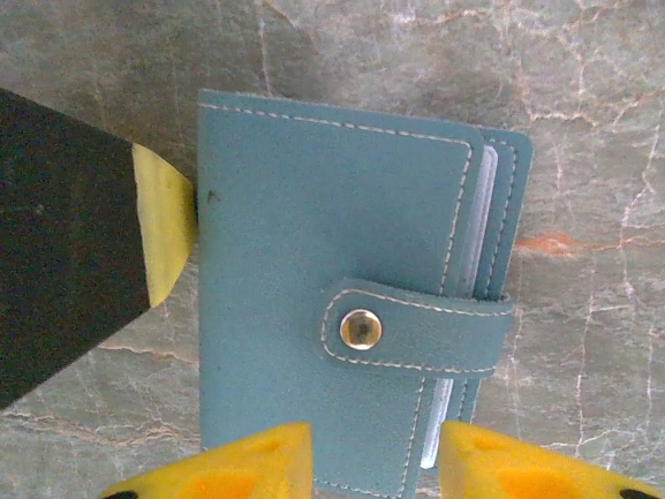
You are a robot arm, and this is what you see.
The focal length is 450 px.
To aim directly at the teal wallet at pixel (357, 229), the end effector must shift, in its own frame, up.
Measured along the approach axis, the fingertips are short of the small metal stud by 21mm.
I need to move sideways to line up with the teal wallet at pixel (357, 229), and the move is 4mm left.
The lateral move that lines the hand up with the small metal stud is 3mm left.
